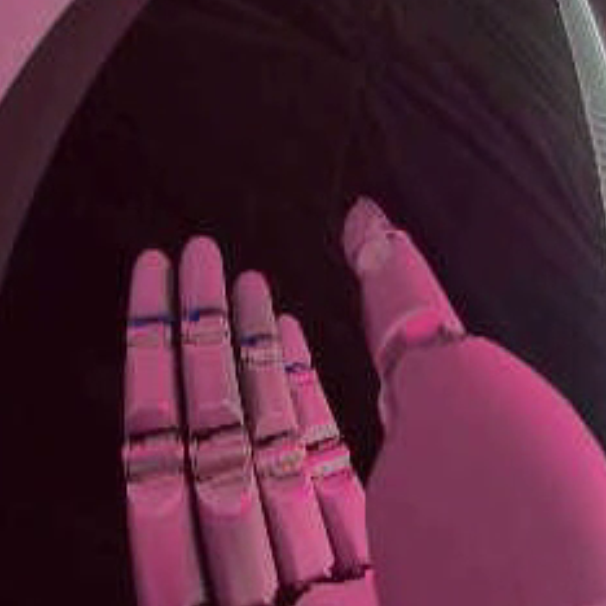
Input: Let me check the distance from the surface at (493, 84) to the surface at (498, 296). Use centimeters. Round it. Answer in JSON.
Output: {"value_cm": 70}
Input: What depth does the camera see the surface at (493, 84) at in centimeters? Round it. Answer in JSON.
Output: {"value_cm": 104}
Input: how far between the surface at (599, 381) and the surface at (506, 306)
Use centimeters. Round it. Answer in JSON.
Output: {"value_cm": 49}
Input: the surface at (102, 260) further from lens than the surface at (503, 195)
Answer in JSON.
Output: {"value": false}
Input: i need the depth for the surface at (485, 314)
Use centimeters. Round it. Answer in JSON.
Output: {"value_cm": 73}
